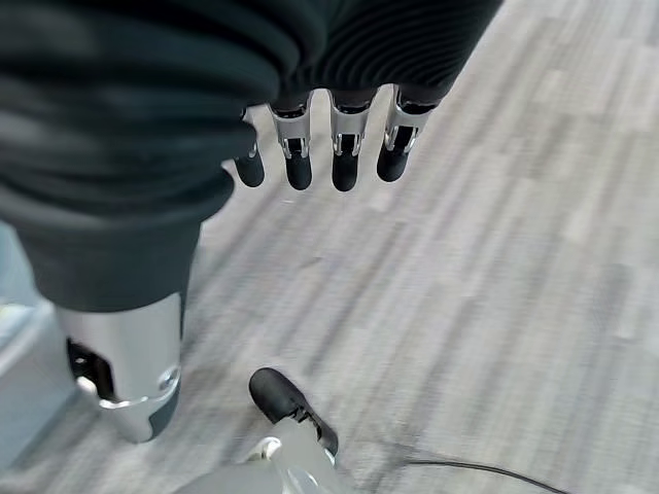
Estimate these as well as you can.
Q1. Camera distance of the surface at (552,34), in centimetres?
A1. Close to 87.2 cm.

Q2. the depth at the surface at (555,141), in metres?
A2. 0.746 m or so.

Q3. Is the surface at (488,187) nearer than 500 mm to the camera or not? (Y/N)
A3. N

